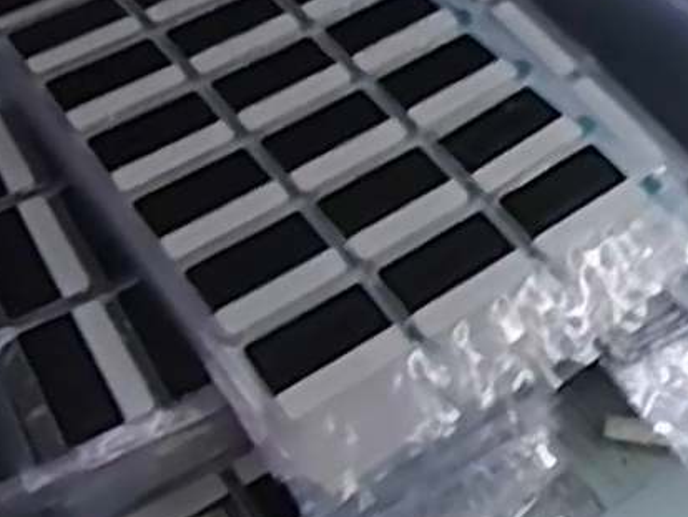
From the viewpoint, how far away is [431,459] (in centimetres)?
46.3

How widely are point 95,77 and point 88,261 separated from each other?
95 mm

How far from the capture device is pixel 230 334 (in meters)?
0.413

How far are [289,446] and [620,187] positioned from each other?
6.87 inches

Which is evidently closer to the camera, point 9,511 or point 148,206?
point 9,511

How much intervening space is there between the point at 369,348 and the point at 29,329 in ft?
0.439

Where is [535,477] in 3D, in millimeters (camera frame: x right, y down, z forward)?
(84, 96, 495)

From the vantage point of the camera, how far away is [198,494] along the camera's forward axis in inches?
17.55

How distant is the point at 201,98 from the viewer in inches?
18.97

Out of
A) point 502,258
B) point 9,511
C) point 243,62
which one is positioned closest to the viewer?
point 9,511

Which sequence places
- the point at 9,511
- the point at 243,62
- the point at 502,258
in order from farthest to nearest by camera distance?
the point at 243,62, the point at 502,258, the point at 9,511

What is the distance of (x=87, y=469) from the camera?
404 mm

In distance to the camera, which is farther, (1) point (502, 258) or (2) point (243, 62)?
(2) point (243, 62)

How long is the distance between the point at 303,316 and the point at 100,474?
3.69 inches

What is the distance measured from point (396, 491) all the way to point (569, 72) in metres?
0.208

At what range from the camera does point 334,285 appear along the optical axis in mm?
427

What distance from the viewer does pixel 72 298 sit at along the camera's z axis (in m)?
0.436

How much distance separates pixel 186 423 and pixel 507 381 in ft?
0.408

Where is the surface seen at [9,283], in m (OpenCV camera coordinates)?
(-0.135, 0.010, 0.445)

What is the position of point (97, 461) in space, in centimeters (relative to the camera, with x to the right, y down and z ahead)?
(-9.0, 7.3, 40.5)

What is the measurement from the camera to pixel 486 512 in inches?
19.25

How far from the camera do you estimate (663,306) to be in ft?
1.629

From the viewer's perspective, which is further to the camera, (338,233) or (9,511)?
(338,233)
